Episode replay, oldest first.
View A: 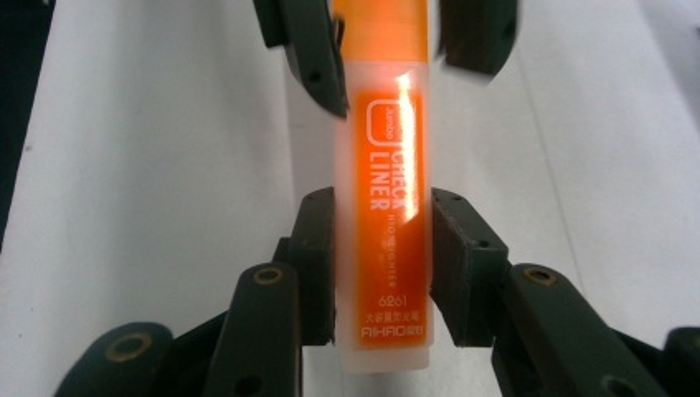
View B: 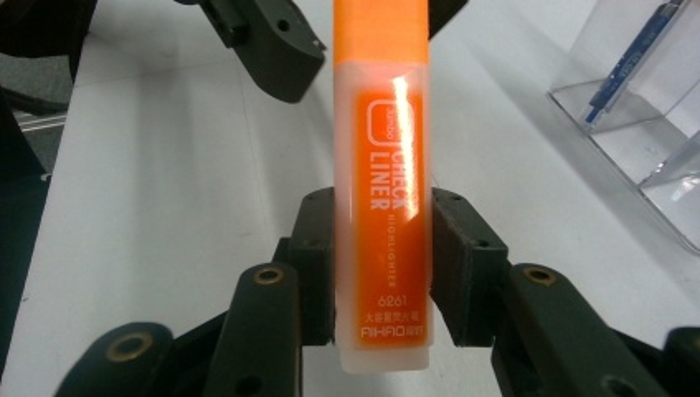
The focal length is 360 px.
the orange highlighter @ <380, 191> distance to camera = 8.0 cm.
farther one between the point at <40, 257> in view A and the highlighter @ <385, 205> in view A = The point at <40, 257> in view A.
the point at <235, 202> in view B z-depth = 18.6 cm.
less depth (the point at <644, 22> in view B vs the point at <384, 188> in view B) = The point at <384, 188> in view B.
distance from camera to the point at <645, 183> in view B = 19.0 cm.
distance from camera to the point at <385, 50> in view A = 8.1 cm.
